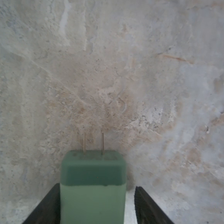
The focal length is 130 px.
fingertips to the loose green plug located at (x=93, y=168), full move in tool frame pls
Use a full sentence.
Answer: In the tool frame, the loose green plug located at (x=93, y=168) is offset from the fingertips by 0.4 cm to the left, 2.6 cm up and 0.7 cm back.
